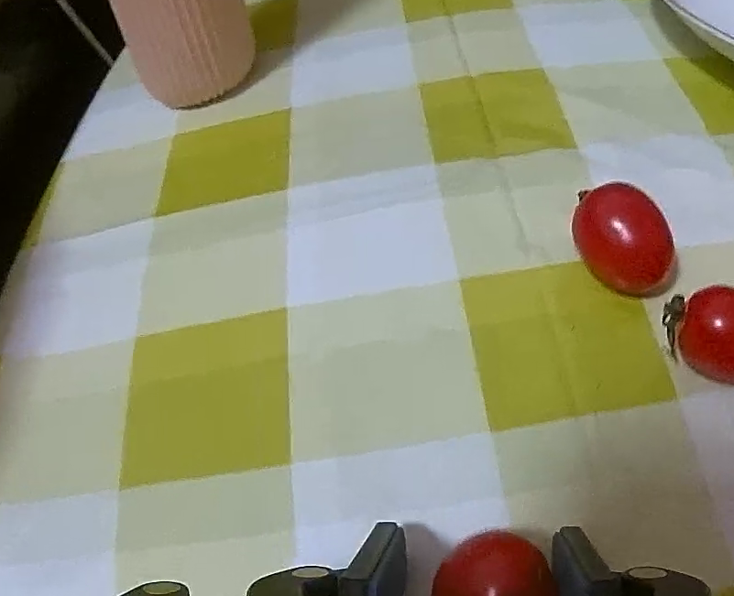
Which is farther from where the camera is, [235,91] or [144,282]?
[235,91]

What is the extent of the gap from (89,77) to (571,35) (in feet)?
0.874

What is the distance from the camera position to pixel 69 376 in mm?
225

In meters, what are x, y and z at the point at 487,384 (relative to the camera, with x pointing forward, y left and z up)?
(0.196, -0.035, -0.025)

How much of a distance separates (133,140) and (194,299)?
11.6 cm

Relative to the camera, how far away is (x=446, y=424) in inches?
7.47

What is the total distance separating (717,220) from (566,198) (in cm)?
5.5

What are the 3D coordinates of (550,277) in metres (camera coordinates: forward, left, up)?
(0.216, -0.059, 0.007)

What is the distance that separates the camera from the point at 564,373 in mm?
193

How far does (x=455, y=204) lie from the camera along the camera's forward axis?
244 mm

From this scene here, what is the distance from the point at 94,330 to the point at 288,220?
8.2 cm

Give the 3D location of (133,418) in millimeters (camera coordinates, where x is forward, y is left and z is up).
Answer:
(210, 76, -37)

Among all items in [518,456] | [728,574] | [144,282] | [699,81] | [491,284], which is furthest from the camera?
[699,81]

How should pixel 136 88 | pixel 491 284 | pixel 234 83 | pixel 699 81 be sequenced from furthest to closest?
pixel 136 88 → pixel 234 83 → pixel 699 81 → pixel 491 284

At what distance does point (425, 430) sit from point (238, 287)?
0.287ft

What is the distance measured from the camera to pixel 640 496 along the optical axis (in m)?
0.165

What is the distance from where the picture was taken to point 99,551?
183mm

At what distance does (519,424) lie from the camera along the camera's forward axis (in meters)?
0.186

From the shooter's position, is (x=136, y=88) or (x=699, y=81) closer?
(x=699, y=81)

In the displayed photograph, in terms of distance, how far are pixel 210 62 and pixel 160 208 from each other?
76mm

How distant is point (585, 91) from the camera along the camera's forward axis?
0.274 m

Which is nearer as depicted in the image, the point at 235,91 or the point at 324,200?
the point at 324,200

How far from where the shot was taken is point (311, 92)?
0.998ft
